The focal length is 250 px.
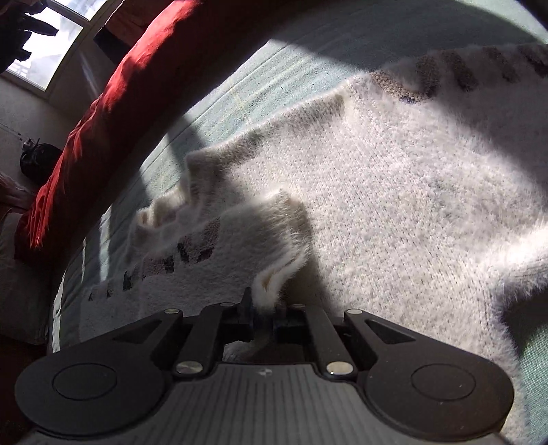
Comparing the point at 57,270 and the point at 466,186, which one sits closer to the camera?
the point at 466,186

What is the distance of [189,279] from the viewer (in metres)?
0.200

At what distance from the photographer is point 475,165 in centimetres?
10.2

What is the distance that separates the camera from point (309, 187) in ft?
0.561

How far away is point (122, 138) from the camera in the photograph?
49.4 centimetres

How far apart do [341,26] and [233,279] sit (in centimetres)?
31.4

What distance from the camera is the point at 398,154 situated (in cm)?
13.3

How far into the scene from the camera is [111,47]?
3.250 feet

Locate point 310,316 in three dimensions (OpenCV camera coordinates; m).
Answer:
(0.017, 0.030, 0.091)

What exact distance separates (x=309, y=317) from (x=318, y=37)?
316mm

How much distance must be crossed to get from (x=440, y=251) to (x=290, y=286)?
0.089 metres

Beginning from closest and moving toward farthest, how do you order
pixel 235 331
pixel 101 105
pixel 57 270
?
pixel 235 331, pixel 101 105, pixel 57 270

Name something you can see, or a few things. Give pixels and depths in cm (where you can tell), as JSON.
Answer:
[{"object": "window", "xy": [52, 45]}, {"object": "sweater", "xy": [394, 178], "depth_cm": 13.2}]

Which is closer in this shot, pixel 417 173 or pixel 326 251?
pixel 417 173

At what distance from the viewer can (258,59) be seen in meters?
0.299

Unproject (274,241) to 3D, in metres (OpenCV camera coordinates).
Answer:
(0.006, 0.003, 0.167)

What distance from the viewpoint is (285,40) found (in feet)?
0.909

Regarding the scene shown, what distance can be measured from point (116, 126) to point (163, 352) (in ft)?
1.902
